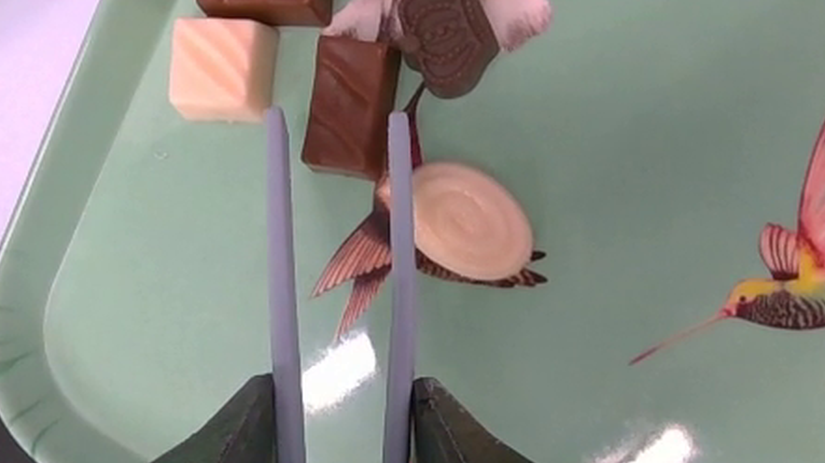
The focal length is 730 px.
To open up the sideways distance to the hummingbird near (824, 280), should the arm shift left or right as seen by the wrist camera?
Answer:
left
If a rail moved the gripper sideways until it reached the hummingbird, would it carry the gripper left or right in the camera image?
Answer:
right
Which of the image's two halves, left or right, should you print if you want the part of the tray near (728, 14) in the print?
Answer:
right
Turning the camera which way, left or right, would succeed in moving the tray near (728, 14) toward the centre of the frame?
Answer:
right
